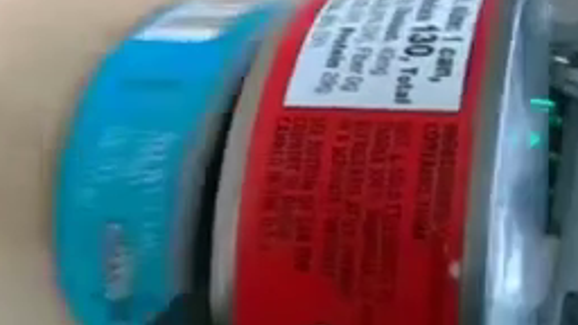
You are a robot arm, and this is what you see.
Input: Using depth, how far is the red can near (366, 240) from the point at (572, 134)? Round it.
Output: 266 cm.
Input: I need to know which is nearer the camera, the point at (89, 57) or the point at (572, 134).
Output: The point at (89, 57).
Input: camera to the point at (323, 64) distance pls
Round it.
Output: 11 cm.
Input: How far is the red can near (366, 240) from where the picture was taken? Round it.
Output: 10 cm.
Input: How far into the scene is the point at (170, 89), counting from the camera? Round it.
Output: 12 cm.
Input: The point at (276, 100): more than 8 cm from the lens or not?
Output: Yes.
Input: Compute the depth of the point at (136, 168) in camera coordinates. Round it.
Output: 11 cm.
